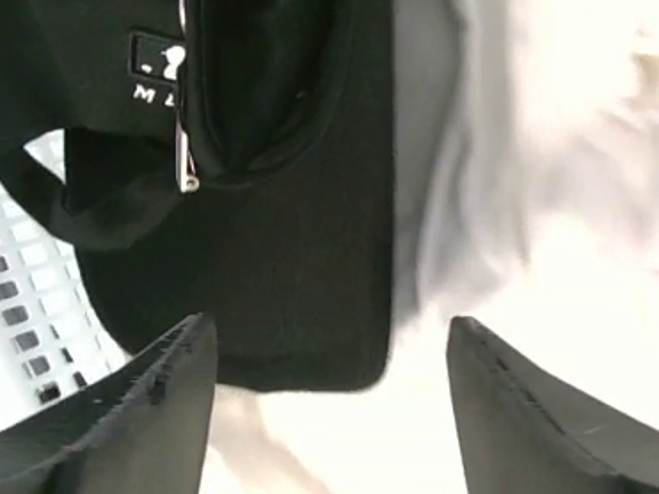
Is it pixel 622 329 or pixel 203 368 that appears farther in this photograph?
pixel 622 329

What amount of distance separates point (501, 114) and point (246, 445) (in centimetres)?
15.8

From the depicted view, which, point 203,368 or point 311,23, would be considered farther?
point 311,23

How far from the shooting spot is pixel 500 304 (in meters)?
0.202

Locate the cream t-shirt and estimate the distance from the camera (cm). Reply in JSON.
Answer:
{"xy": [613, 171], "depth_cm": 17.9}

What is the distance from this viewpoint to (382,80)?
0.200 m

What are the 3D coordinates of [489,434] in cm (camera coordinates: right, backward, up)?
(2.5, -11.0, -2.9)

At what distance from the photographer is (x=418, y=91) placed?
21.7 centimetres

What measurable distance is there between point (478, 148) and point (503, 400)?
11.9 cm

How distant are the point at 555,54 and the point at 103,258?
175 millimetres

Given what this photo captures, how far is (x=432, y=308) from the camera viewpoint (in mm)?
218

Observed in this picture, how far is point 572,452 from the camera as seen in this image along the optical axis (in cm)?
7.7

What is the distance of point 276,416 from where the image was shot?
0.895ft

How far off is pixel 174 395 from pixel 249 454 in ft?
0.554

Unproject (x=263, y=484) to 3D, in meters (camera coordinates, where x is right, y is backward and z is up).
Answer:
(-0.025, -0.263, -0.088)

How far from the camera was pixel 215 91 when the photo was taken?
0.645 ft

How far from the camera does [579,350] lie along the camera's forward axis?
0.608 ft

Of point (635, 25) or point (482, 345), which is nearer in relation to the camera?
point (482, 345)
